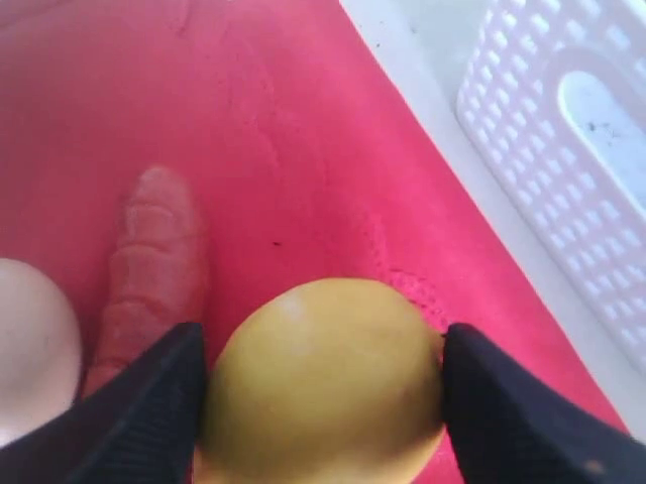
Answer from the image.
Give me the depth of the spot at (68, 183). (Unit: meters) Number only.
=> 0.169
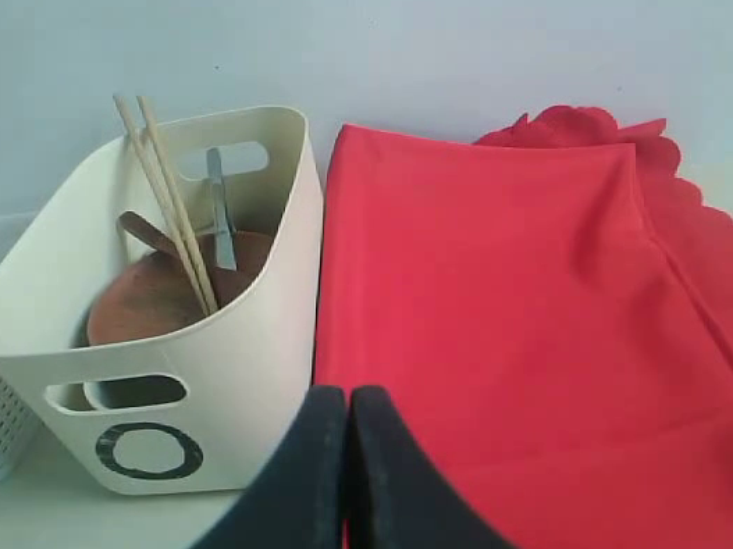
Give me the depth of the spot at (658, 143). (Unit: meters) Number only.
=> 0.550
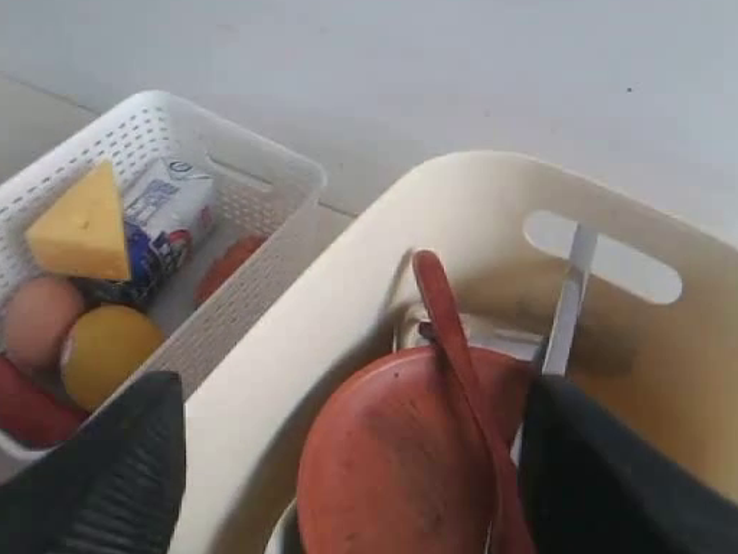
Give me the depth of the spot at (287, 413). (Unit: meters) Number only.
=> 0.316
